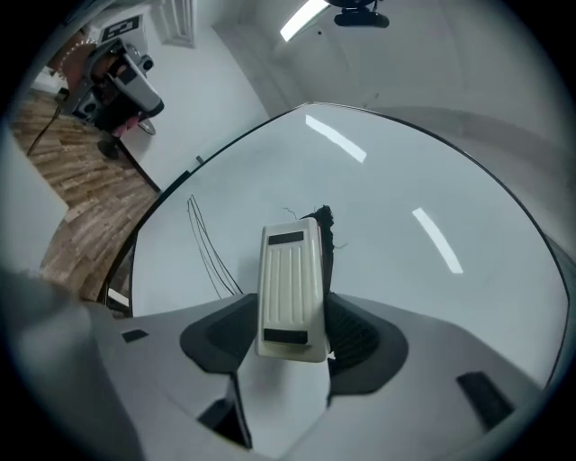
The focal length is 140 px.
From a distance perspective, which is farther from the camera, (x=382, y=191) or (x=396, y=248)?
(x=382, y=191)

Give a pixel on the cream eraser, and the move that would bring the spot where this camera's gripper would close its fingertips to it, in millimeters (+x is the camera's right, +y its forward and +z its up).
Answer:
(290, 290), offset (7, -15, 10)

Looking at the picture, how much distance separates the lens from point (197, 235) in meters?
0.230

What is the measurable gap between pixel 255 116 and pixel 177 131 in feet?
4.421

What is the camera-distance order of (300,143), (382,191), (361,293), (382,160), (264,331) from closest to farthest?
(264,331), (361,293), (382,191), (382,160), (300,143)

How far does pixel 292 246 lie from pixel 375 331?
75 millimetres

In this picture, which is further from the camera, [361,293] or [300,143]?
[300,143]

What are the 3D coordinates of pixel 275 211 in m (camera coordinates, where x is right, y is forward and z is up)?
(-0.022, 0.204, 0.028)

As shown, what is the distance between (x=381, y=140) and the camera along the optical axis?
8.96 inches

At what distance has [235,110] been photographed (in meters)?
1.794

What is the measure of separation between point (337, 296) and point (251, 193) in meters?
0.220

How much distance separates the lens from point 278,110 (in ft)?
6.936

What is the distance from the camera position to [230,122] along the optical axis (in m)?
1.864

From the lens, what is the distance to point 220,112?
1712mm

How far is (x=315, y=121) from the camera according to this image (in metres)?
0.336

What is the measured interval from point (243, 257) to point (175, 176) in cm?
268.9

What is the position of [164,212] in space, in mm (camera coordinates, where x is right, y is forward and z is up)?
(-395, 335, 56)

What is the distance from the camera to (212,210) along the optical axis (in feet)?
0.827
